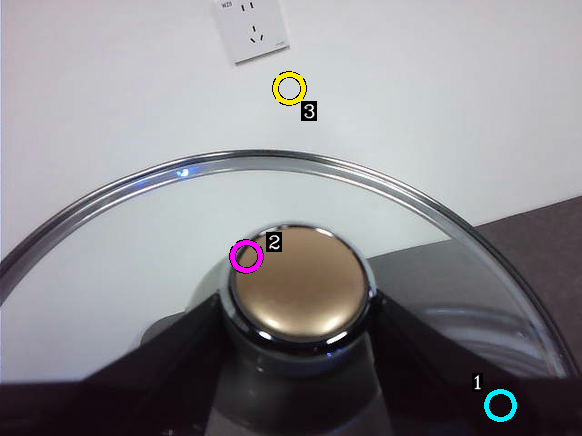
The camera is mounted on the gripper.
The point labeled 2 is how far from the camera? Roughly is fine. ~11 cm
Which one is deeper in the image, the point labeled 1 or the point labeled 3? The point labeled 3
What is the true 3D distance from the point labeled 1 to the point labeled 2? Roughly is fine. ~7 cm
